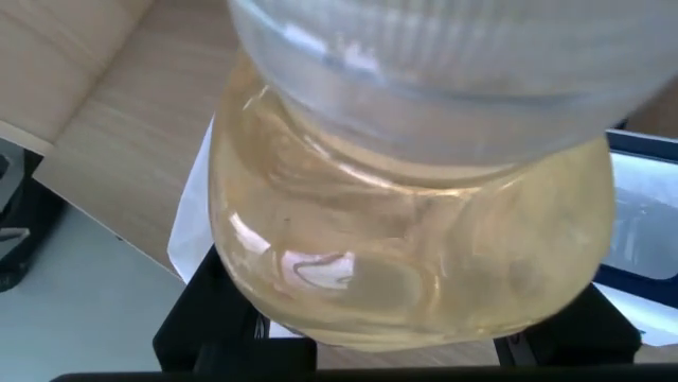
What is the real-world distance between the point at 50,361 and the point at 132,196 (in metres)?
1.136

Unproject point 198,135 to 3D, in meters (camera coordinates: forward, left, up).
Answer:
(0.418, 0.168, 0.068)

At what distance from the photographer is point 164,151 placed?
42.6 centimetres

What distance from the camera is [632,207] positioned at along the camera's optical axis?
19.0 cm

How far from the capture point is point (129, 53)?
0.533m

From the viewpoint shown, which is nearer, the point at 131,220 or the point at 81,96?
the point at 131,220

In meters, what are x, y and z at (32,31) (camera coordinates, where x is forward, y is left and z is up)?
(0.440, 0.390, 0.204)

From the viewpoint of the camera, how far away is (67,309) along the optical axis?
1.200 meters

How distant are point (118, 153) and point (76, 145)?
93 mm

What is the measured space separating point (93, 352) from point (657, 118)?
4.706 ft

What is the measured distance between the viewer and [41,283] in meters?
1.281

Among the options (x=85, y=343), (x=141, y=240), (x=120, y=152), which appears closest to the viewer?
(x=141, y=240)

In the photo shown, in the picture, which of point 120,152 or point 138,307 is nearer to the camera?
point 120,152

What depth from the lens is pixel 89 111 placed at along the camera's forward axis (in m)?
0.517

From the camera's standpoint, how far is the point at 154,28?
0.546 m

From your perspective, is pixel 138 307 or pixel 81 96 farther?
pixel 138 307

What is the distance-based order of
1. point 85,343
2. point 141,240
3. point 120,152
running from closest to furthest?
point 141,240 → point 120,152 → point 85,343

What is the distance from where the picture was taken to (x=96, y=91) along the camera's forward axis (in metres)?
0.520

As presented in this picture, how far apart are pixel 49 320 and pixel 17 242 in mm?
317

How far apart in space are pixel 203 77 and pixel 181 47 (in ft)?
0.307

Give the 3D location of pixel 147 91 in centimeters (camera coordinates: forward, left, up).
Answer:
(48.9, 27.0, 14.1)

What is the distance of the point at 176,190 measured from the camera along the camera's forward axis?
0.391 metres

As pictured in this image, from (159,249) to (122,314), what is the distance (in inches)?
39.32
